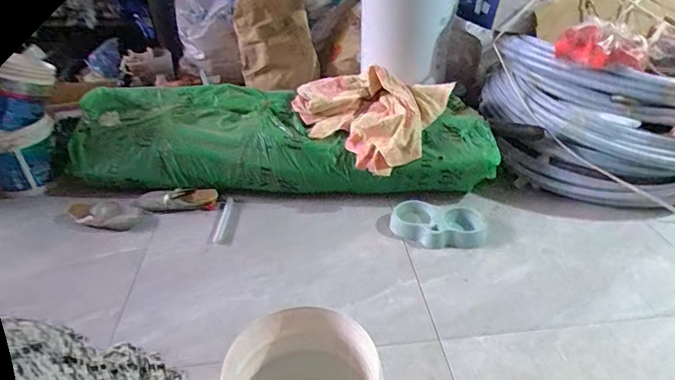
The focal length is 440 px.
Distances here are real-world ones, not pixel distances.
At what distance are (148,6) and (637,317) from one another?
2.02m

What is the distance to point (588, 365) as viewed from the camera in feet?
3.33

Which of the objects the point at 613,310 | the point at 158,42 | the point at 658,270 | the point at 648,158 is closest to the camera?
the point at 613,310

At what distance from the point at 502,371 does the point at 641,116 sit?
1001 millimetres

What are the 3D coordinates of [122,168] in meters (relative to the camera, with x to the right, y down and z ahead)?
(-0.728, -0.073, 1.488)

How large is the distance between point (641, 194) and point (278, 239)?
124.3 cm

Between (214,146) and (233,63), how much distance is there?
759 millimetres

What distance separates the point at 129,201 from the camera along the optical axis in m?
1.44

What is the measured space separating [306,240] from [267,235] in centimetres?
13.0

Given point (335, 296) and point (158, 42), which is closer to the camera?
point (335, 296)

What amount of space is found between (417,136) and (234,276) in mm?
739

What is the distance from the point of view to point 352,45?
237.4cm

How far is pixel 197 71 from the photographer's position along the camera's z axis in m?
2.07

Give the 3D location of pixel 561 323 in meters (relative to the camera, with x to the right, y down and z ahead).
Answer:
(0.567, 0.338, 1.112)

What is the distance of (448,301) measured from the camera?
46.49 inches

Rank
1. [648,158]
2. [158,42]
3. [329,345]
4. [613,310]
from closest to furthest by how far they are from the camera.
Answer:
[329,345] → [613,310] → [648,158] → [158,42]

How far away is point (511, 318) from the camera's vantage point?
1.13 metres

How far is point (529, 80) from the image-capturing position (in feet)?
5.46

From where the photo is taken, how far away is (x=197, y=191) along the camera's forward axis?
1.46 metres

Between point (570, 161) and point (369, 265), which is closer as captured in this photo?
point (369, 265)

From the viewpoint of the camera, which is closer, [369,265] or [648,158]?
[369,265]

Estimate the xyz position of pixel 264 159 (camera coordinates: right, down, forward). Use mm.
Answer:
(-239, -99, 1448)

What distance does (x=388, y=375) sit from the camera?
100.6 cm
